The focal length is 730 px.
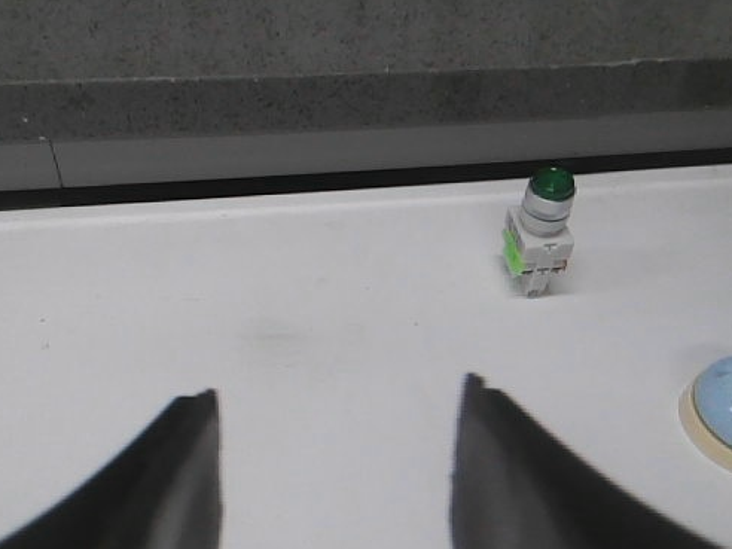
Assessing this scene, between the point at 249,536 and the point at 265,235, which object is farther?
the point at 265,235

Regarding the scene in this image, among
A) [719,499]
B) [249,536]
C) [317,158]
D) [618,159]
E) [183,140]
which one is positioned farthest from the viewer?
[618,159]

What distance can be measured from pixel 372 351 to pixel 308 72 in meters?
0.174

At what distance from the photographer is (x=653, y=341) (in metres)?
0.439

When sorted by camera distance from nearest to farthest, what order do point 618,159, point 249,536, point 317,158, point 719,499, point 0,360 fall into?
point 249,536 < point 719,499 < point 0,360 < point 317,158 < point 618,159

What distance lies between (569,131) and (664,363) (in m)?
0.181

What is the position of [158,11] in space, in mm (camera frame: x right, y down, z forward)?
(-138, -175, 481)

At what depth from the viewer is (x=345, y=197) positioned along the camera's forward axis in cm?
51.4

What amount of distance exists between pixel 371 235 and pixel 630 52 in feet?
0.667

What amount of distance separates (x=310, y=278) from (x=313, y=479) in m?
0.137

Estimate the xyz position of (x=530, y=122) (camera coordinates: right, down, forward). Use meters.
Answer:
(0.111, -0.103, 0.500)

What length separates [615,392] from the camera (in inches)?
16.26

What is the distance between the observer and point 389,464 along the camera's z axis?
1.231 feet

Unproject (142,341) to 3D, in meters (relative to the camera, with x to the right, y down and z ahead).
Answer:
(-0.128, 0.038, 0.415)

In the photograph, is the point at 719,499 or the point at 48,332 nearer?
the point at 719,499

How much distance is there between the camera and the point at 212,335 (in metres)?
0.422

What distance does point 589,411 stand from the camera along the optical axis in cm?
40.4

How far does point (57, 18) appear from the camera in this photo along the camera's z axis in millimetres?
465

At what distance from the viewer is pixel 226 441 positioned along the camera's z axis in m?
0.377

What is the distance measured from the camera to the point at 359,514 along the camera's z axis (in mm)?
355

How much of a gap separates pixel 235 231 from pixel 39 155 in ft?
0.437

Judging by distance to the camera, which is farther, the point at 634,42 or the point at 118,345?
the point at 634,42

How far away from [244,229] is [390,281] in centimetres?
10.5
